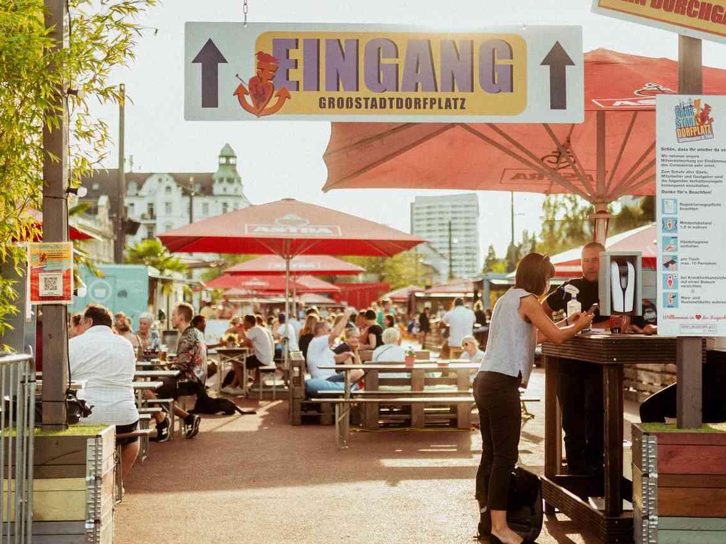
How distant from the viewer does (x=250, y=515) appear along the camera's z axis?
737cm

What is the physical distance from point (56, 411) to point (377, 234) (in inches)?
396

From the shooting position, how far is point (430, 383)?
42.3 feet

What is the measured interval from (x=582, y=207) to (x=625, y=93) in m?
48.2

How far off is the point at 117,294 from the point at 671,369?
14.0 meters

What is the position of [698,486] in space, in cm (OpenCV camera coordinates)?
(178, 114, 543)

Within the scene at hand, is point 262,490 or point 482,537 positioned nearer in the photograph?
point 482,537

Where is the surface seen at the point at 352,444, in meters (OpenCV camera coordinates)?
(-0.11, 1.90, 11.34)

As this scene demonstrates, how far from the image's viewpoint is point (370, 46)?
19.9ft

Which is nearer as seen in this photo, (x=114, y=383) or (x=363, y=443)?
(x=114, y=383)

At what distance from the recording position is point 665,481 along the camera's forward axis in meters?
5.45

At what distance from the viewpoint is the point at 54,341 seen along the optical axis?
19.4 feet

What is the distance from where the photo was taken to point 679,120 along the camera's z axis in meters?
5.72

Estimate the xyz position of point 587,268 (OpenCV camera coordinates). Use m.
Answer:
(1.71, -0.03, 7.77)

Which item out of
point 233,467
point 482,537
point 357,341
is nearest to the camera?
point 482,537

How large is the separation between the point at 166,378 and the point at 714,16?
8630mm

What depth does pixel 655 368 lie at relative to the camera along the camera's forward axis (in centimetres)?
1476

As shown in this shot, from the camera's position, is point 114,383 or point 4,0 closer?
point 4,0

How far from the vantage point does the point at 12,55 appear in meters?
5.46

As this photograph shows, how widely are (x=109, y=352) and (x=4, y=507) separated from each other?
2631 millimetres

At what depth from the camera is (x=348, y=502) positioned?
789 centimetres

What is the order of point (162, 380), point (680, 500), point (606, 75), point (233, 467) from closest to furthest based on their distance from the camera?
point (680, 500) < point (606, 75) < point (233, 467) < point (162, 380)

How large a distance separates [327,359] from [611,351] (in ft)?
25.7
